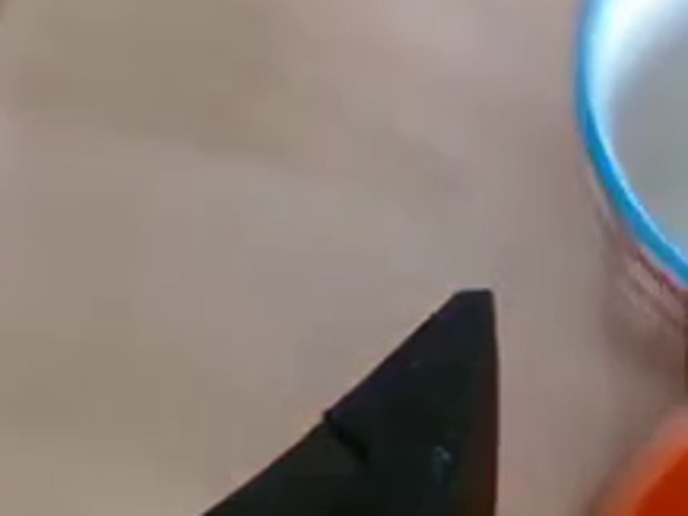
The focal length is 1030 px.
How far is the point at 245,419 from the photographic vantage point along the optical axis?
0.27 meters

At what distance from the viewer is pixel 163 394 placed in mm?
271

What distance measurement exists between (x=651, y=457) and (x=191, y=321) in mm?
120

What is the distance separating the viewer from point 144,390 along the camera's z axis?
0.27 metres

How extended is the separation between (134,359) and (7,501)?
0.04 metres

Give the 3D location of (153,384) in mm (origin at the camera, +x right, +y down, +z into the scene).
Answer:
(-46, 31, 272)

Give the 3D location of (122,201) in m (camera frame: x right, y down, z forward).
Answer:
(-0.057, -0.016, 0.286)

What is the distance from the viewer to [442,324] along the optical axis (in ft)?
0.32

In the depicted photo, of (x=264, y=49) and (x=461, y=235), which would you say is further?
(x=264, y=49)

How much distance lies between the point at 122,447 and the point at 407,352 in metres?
0.19

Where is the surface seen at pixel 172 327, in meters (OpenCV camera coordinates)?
(-0.042, 0.017, 0.275)

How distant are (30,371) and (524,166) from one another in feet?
0.45

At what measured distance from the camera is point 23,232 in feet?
0.95

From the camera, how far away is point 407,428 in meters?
0.07

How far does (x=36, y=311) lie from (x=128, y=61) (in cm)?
7.3

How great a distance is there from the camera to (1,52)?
30.5 centimetres

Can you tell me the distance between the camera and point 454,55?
0.28 m

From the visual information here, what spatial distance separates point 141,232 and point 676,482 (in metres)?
0.15

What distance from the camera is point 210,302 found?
0.901 ft
